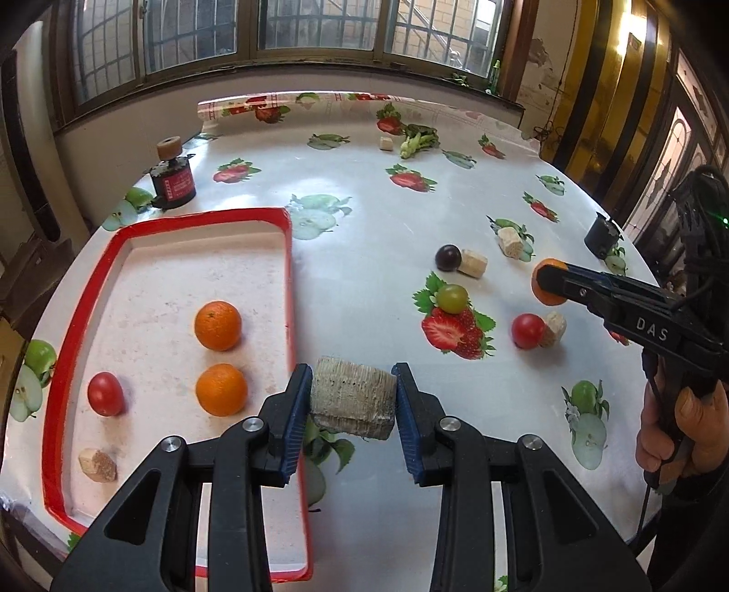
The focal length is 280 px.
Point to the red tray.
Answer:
(69,346)

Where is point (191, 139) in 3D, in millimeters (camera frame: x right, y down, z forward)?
(-326, -327, 439)

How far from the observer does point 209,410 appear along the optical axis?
0.15m

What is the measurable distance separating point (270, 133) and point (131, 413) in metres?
0.54

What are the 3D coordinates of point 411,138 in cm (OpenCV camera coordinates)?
(11.8, -31.2, 47.3)

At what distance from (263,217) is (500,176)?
1.559 ft

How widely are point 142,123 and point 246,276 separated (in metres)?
1.56

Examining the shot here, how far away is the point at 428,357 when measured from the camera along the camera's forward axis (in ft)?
0.69

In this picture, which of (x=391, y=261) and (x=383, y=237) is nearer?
(x=391, y=261)

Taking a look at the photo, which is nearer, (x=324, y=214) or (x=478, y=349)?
(x=478, y=349)

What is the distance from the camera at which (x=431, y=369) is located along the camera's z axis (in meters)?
0.20

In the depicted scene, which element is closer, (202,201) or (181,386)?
(181,386)

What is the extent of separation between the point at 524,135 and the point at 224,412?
2.875ft

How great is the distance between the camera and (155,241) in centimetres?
25.5

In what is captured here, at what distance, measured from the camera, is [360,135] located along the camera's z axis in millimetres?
510

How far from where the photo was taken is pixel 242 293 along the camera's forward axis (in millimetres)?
228

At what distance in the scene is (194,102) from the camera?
965 mm

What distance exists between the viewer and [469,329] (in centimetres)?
23.0

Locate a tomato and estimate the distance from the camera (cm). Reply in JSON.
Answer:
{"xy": [527, 330], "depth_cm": 20.6}

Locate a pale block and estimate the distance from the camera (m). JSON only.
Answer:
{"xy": [353, 396], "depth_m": 0.096}
